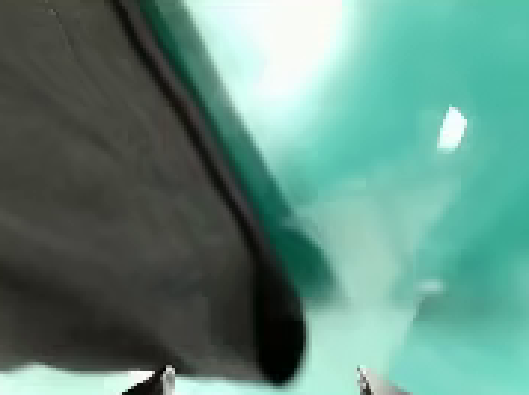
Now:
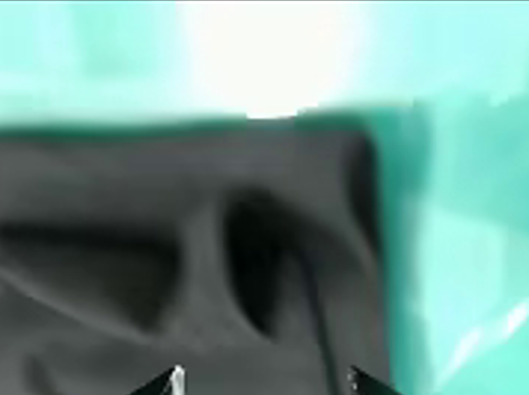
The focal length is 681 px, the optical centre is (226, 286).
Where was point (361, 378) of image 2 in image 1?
on the gripper
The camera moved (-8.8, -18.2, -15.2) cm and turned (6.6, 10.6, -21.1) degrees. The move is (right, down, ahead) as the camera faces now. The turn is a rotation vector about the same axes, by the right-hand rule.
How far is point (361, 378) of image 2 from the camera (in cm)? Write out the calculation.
Match in image 1: it moves with the camera, so can't triangulate
Depth by eye: about 16.1 cm
